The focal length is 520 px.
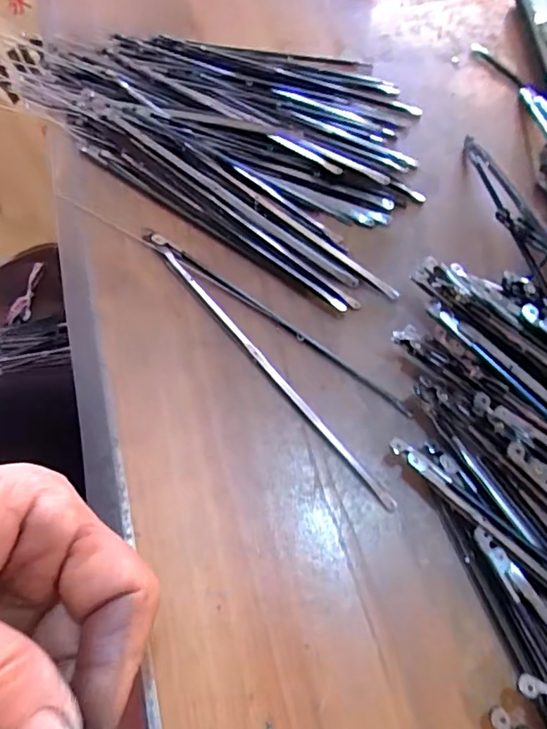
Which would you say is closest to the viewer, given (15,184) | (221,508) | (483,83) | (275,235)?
(221,508)

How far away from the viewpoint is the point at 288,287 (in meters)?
0.272

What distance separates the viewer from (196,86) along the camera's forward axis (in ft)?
1.091

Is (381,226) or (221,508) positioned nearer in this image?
(221,508)

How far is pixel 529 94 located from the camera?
1.109 feet

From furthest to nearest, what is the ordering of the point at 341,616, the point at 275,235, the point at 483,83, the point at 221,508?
the point at 483,83
the point at 275,235
the point at 221,508
the point at 341,616

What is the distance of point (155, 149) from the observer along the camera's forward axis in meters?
0.297

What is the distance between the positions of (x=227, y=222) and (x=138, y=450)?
13.0 centimetres

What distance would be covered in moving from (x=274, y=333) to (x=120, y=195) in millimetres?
130

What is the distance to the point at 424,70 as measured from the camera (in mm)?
358

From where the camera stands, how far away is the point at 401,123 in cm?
33.3

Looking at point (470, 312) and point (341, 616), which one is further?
point (470, 312)

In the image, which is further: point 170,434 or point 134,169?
point 134,169

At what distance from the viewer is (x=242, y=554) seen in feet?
0.684

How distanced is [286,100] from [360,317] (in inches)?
6.20

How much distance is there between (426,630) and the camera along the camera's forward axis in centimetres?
19.5

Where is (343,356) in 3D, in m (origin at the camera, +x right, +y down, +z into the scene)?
(0.034, -0.004, 0.253)

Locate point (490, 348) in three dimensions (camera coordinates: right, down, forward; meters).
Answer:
(0.092, -0.007, 0.222)

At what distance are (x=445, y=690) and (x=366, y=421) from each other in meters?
0.106

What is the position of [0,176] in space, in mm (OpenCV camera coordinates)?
(-429, -294, 822)

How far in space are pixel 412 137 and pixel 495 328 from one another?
16.8 cm

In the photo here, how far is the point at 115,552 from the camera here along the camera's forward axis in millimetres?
153

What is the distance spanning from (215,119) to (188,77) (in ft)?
0.170
